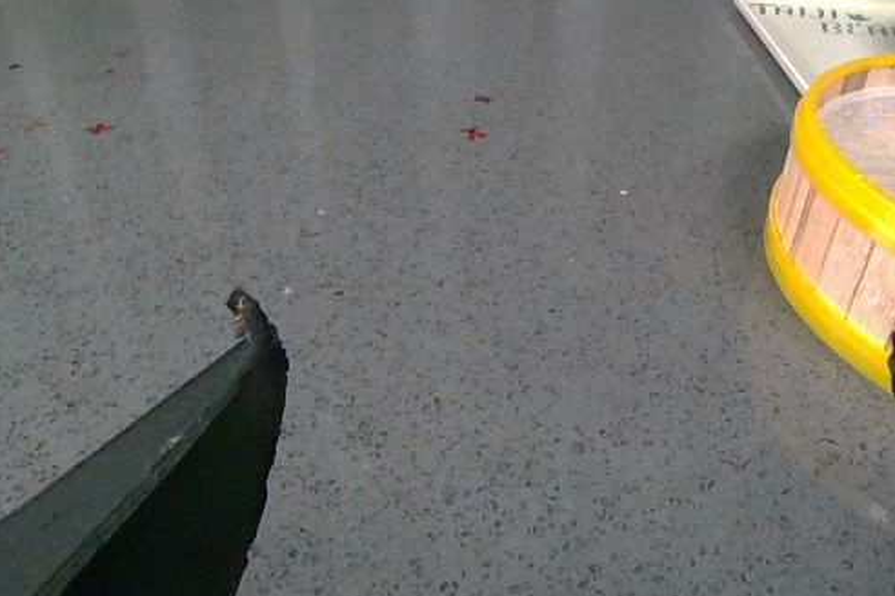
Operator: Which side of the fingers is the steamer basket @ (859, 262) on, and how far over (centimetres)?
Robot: 11.4 right
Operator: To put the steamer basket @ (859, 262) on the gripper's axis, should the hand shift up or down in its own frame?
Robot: down
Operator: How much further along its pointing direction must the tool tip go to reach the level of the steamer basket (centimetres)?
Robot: 13.6
